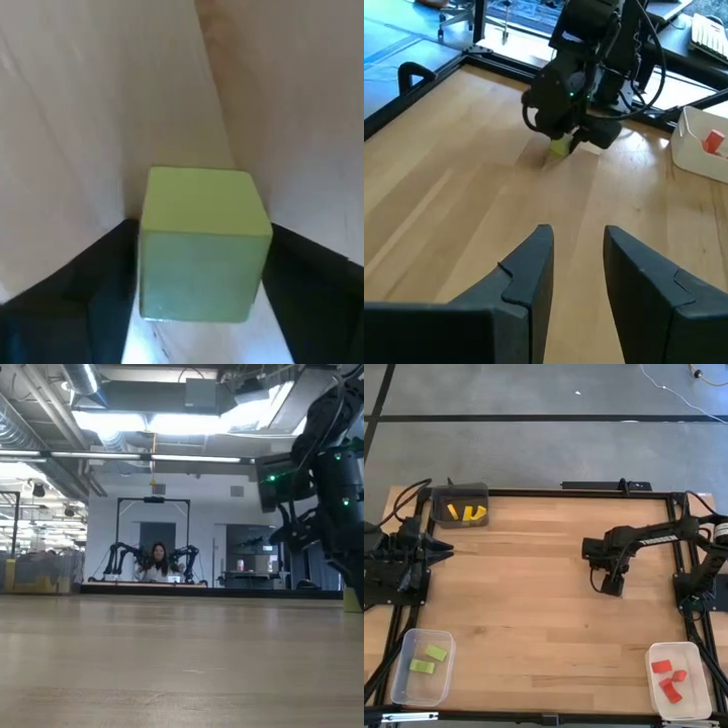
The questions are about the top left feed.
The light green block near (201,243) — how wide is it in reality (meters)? 0.032 meters.
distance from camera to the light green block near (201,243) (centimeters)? 7.9 centimeters.
